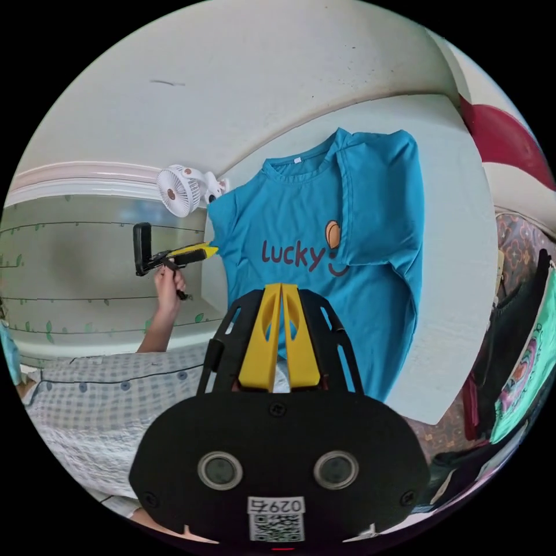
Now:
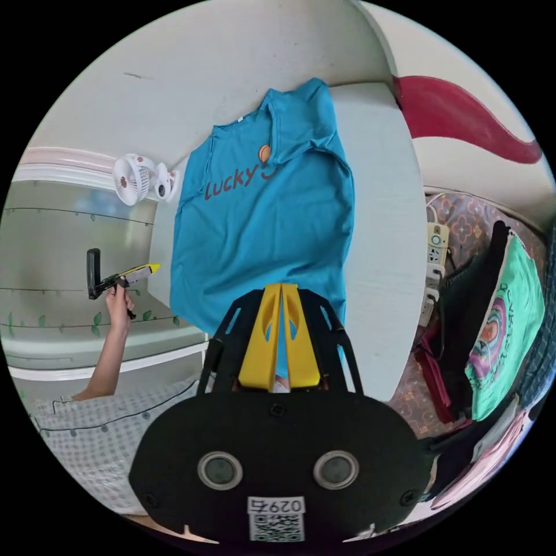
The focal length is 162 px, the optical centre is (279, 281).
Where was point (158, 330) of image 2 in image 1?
[209, 332]
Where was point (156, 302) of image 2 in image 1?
[209, 306]
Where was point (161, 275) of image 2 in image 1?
[215, 282]
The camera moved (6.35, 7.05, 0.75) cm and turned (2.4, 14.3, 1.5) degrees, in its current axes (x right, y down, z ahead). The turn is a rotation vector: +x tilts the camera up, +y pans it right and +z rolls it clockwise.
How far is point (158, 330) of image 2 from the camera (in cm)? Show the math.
In image 1: (209, 332)
Lens distortion: too large to triangulate
Estimated depth ~ 73.3 cm
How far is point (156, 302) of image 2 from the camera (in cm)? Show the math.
In image 1: (209, 306)
Lens distortion: too large to triangulate
Estimated depth ~ 71.4 cm
